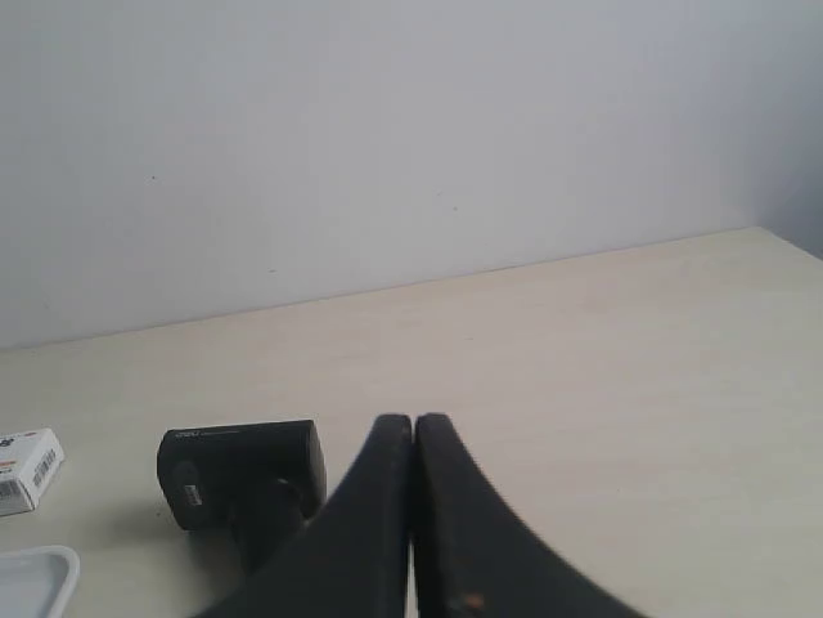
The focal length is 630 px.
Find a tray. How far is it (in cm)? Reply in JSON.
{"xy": [32, 573], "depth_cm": 39.9}
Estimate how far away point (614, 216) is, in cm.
69.4
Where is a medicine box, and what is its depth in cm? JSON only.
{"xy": [28, 470], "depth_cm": 45.3}
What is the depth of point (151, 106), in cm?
59.7
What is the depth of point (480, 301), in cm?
64.7
